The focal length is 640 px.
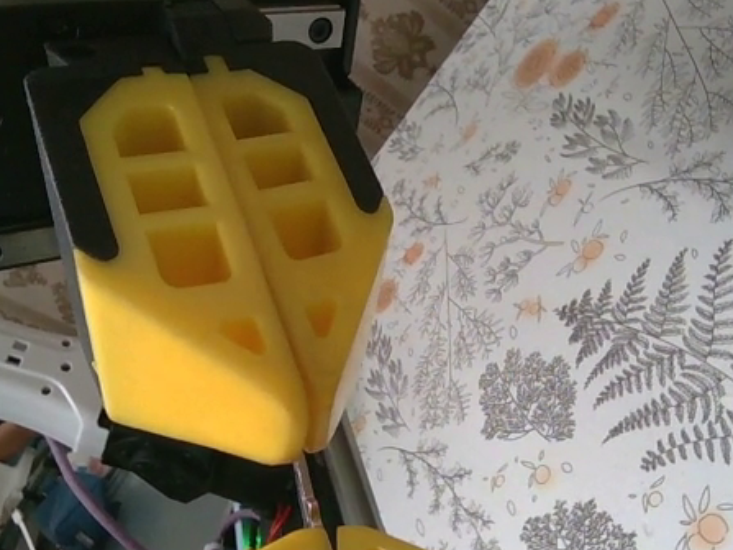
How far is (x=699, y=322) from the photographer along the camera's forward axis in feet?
0.912

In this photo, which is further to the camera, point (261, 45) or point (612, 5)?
point (612, 5)

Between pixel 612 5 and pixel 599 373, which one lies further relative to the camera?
pixel 612 5

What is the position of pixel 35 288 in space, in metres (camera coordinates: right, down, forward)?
(-0.366, 0.014, 0.684)

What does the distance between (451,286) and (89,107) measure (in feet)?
1.152

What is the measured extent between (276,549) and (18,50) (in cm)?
9.6

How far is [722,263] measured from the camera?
11.15 inches

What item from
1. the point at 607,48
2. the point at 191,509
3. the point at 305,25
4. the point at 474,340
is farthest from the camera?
the point at 191,509

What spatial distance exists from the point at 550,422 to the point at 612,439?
3.6 centimetres

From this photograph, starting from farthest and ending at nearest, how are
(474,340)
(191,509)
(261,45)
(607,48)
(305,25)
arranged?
1. (191,509)
2. (607,48)
3. (474,340)
4. (305,25)
5. (261,45)

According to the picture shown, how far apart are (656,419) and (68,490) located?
0.725 metres

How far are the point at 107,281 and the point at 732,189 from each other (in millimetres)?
294

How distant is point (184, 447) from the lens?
1.289 ft

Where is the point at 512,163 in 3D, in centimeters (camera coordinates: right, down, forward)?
(9.8, -7.5, 44.6)

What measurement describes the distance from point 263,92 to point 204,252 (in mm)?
33

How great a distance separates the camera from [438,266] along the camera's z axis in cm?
45.8

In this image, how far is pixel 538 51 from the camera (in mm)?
489

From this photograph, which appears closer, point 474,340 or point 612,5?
point 474,340

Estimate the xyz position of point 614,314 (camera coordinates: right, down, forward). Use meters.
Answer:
(0.119, 0.019, 0.316)

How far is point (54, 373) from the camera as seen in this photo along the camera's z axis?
1.222 ft

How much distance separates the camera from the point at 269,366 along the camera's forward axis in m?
0.086

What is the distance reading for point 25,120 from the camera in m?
0.120

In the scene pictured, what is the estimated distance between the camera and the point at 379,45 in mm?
669
